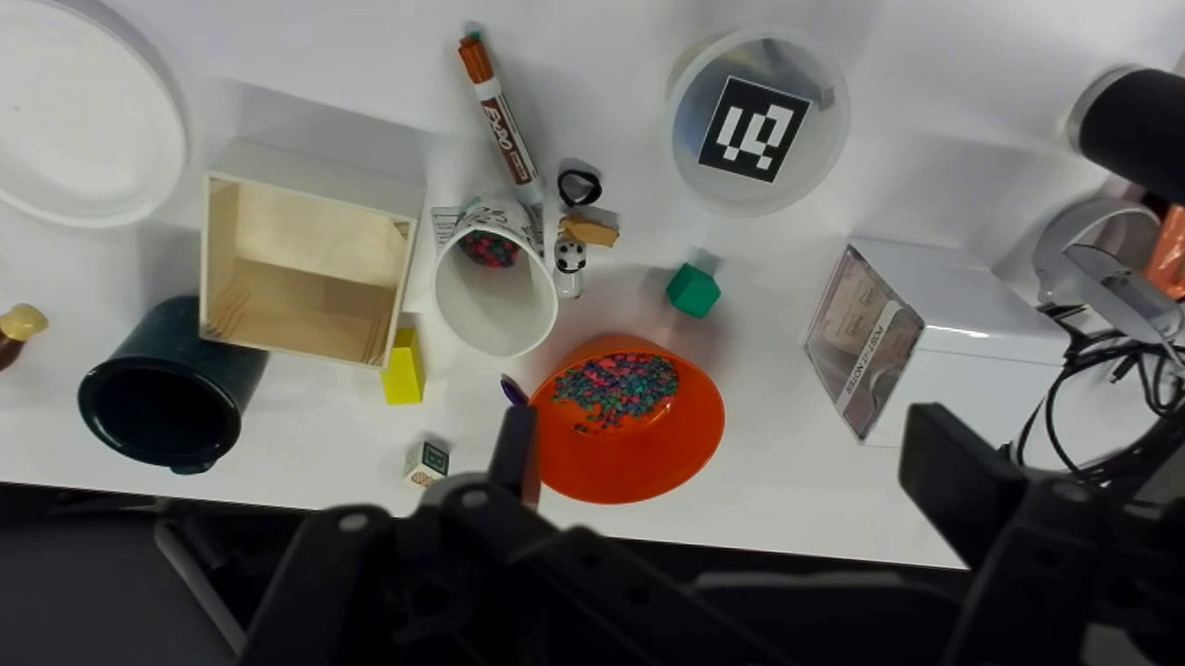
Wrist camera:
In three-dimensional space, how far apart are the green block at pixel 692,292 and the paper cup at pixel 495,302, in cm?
16.2 cm
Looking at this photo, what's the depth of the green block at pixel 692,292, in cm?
55.7 cm
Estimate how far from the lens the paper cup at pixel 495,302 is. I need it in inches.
20.1 in
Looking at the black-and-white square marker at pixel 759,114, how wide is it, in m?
0.056 m
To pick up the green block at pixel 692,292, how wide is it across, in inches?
1.6 in
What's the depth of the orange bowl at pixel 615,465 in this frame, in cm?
65.6 cm
